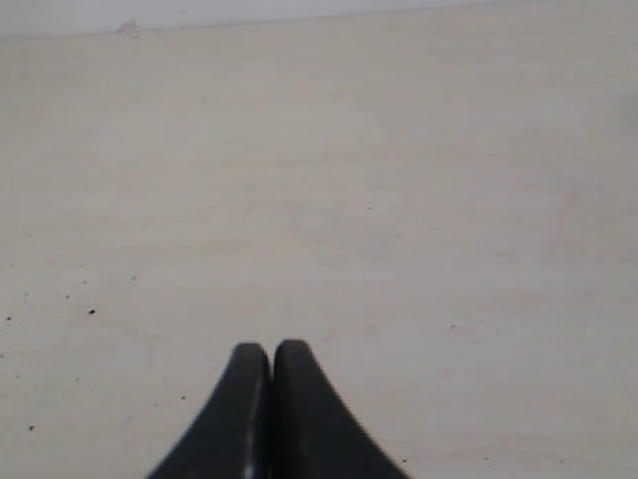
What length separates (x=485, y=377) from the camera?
324 mm

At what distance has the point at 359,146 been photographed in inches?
18.90

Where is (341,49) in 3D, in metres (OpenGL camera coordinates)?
(0.020, 0.169, -0.601)

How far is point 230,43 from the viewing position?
629 mm

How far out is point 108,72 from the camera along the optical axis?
60.0 centimetres

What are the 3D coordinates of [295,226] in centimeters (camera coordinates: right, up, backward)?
(-1.4, 0.8, -41.7)

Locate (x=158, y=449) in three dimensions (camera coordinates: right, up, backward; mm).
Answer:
(-71, -93, -304)

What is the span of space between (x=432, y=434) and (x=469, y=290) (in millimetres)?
91

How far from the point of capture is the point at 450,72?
0.553m

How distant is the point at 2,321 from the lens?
36.9 cm

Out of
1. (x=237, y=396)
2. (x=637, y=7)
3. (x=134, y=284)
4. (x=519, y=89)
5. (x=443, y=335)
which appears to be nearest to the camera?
(x=237, y=396)

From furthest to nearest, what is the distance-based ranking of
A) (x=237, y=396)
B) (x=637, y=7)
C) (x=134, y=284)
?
1. (x=637, y=7)
2. (x=134, y=284)
3. (x=237, y=396)

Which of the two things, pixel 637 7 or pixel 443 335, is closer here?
pixel 443 335

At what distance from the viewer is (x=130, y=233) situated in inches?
16.57

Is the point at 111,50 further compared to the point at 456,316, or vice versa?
the point at 111,50

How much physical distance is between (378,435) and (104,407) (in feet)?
0.422

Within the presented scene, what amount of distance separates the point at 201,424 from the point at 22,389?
0.282 m

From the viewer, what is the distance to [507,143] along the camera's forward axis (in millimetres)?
469

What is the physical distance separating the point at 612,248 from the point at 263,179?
213 millimetres

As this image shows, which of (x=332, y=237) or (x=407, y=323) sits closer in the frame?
(x=407, y=323)

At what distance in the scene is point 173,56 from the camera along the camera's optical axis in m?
0.618

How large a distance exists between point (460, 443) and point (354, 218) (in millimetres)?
160

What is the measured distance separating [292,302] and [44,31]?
46.1 centimetres
